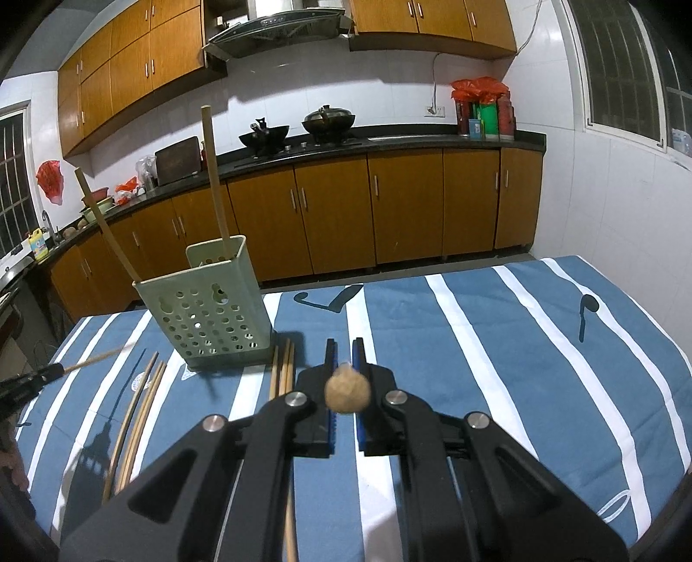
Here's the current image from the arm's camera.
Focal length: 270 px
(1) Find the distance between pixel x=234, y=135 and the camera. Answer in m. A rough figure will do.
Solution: 1.6 m
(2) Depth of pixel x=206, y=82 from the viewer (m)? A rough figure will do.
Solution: 1.3 m
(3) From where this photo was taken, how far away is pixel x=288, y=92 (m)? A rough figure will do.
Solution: 1.5 m
